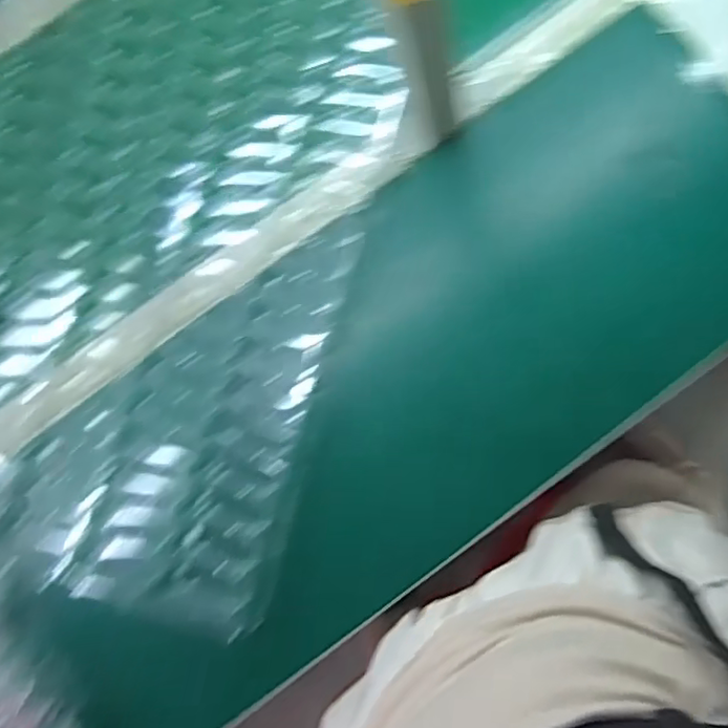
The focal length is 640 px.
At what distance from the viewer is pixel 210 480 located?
22.93 inches

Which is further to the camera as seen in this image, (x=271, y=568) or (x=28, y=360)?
(x=28, y=360)

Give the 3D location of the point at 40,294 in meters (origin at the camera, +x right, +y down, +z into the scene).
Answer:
(-0.298, -0.069, 0.668)

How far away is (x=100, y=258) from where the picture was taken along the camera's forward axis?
0.63 meters

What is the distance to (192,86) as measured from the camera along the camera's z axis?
61.8 centimetres

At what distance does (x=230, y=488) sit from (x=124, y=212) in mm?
275

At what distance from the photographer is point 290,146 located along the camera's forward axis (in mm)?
602

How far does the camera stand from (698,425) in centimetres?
119.0

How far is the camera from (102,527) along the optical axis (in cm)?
60.5

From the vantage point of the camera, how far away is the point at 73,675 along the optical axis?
585 mm

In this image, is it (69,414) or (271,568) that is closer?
(271,568)

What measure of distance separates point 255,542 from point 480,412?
0.890 ft

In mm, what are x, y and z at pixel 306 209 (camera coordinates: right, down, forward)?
(-48, -143, 596)

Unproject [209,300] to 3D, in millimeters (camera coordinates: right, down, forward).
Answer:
(-137, -61, 624)

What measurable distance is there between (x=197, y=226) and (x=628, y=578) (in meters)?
0.48

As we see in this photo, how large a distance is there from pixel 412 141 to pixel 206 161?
0.20 m

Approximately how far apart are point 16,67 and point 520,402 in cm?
58.6

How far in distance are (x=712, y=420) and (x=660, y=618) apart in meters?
0.96

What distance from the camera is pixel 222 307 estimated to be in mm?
610

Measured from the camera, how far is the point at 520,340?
0.70 meters

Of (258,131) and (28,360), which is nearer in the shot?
(258,131)
